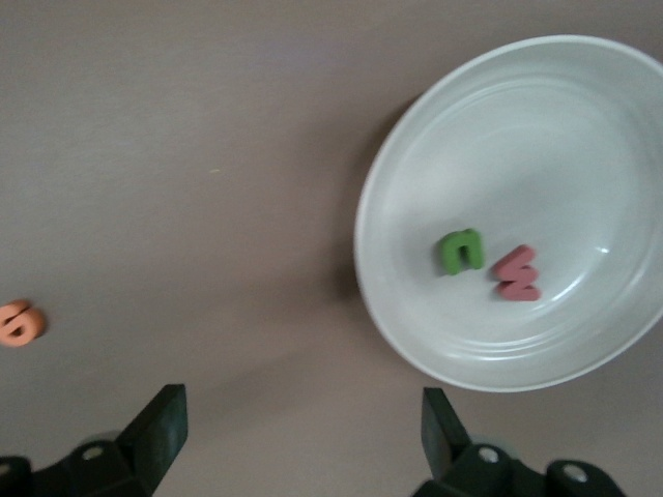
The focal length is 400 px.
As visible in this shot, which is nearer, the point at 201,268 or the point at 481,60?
the point at 481,60

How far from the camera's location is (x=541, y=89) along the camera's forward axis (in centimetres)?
20.8

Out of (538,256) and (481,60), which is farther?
(538,256)

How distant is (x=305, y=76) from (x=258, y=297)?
0.130 m

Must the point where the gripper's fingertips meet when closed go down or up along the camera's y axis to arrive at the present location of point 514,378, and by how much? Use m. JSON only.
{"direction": "down", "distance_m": 0.021}

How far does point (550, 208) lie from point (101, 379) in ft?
0.983

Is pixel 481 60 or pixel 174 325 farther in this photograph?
pixel 174 325

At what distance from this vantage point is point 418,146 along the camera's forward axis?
21.2cm

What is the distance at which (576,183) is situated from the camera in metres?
0.230

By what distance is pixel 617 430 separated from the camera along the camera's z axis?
29.4cm

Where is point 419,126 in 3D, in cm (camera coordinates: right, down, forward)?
(4.3, -6.3, 20.4)

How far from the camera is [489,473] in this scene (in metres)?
0.097

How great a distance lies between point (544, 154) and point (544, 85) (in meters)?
0.038

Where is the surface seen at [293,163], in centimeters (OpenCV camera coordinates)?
(-2.2, -4.8, 22.3)

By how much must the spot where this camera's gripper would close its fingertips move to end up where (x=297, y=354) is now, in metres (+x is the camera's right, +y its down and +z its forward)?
(-0.013, 0.008, 0.096)

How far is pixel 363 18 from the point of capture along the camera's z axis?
0.203m

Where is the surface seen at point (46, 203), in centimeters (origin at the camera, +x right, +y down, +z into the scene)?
(-16.1, -2.6, 22.2)

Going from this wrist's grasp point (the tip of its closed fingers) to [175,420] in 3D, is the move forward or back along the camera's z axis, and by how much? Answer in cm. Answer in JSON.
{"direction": "back", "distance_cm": 2.4}

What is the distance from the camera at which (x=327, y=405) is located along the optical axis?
0.898 ft

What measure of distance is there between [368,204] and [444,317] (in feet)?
0.306

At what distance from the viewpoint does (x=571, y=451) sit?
298 mm

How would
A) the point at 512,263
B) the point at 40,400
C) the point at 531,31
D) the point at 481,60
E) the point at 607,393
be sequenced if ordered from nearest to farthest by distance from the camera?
1. the point at 481,60
2. the point at 531,31
3. the point at 512,263
4. the point at 40,400
5. the point at 607,393

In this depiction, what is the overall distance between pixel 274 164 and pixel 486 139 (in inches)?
4.63

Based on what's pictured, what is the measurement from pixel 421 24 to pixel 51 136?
20.3 cm

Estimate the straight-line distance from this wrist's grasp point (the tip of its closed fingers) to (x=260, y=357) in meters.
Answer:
0.103

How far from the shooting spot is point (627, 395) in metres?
0.284

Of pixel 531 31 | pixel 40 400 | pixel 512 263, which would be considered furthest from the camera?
pixel 40 400
